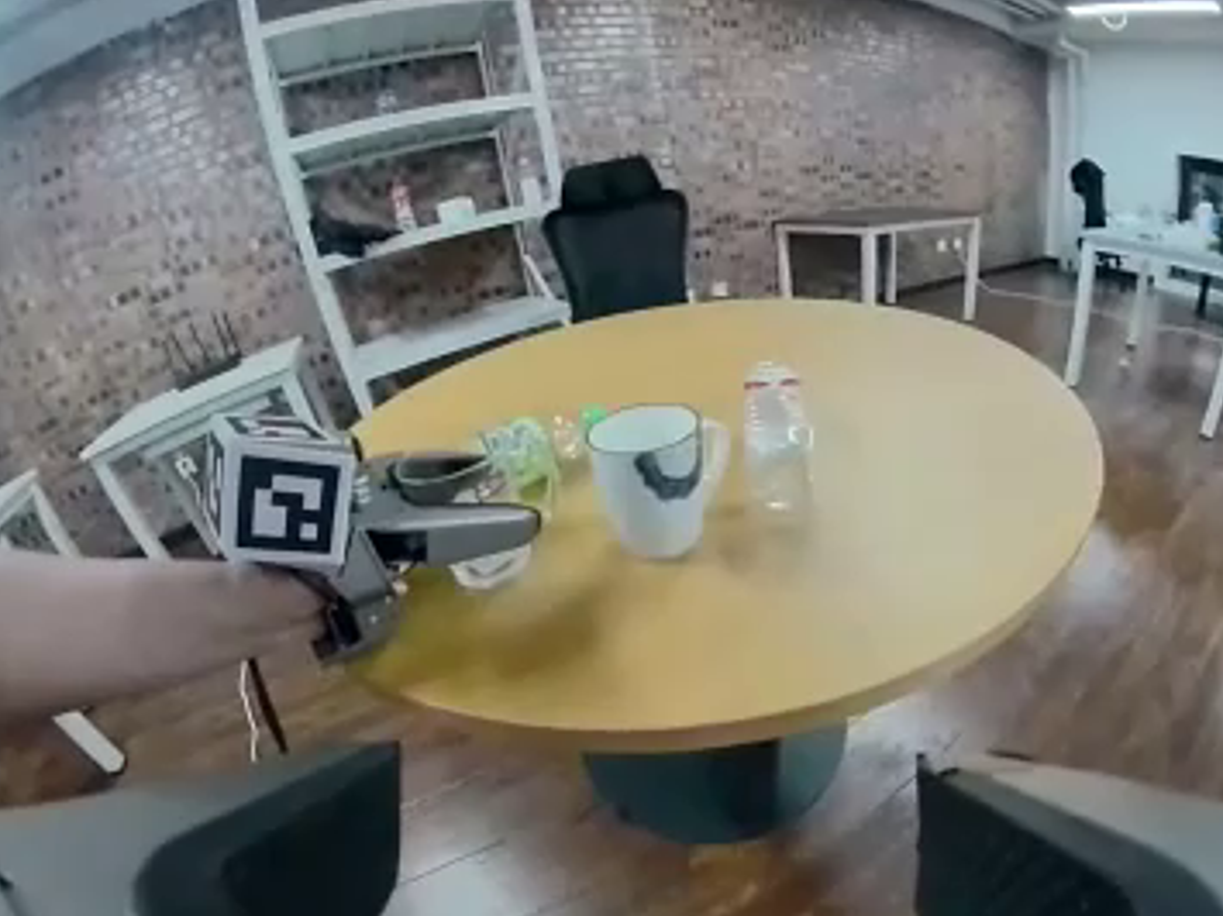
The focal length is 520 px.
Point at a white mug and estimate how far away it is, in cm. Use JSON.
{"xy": [659, 459], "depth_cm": 31.8}
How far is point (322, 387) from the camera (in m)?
2.289
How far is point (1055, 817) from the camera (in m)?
0.051
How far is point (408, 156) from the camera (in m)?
2.018
